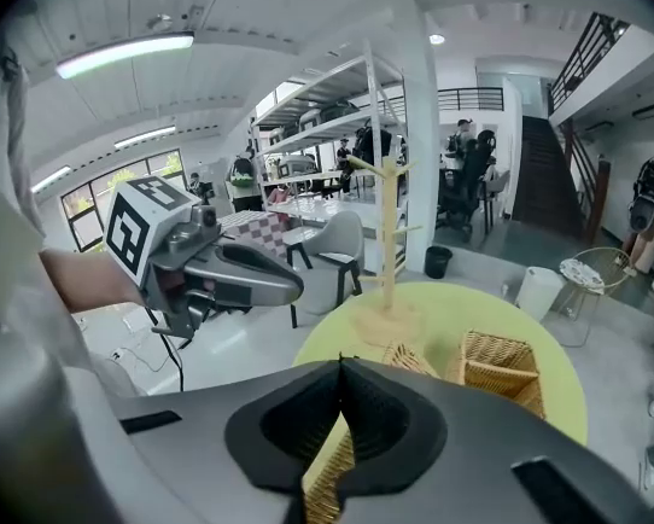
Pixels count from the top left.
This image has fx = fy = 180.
1. How much distance separates the camera from the spot at pixel (235, 123)?
[A] 5.25 meters [B] 2.28 meters [C] 3.46 meters [D] 1.51 meters
C
2. Distance of the spot at pixel (337, 316) relative to the spot at pixel (193, 157)?
[A] 16.49 meters [B] 9.38 meters [C] 5.34 meters [D] 28.99 meters
C
3. Can you see whether the spot at pixel (468, 310) or the spot at pixel (216, 186) is farther from the camera?
[A] the spot at pixel (216, 186) [B] the spot at pixel (468, 310)
A
4. How much extra distance from the camera does the spot at pixel (305, 106) have compared with the spot at pixel (337, 316)?
[A] 2.28 meters [B] 1.32 meters
B
5. Hey, which is nearer the camera, the spot at pixel (449, 361) or the spot at pixel (193, 157)?
[A] the spot at pixel (193, 157) [B] the spot at pixel (449, 361)
B
6. Distance from the spot at pixel (216, 186) to the spot at pixel (449, 361)?
[A] 5.43 meters [B] 8.54 meters
A
